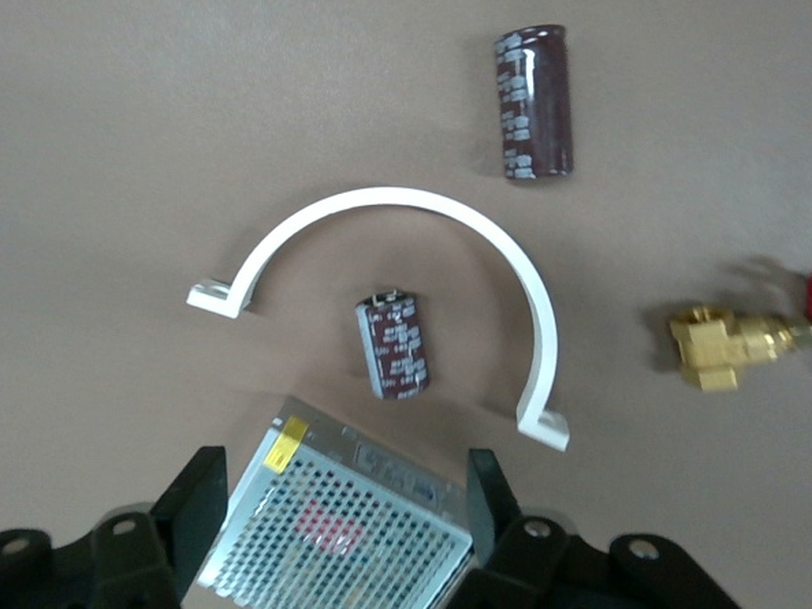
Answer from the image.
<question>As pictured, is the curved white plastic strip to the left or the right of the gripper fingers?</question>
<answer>Left.</answer>
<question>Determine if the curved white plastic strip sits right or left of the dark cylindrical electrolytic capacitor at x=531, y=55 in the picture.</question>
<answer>Left.</answer>
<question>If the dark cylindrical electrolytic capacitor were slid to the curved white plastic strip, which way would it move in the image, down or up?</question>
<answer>Down.</answer>
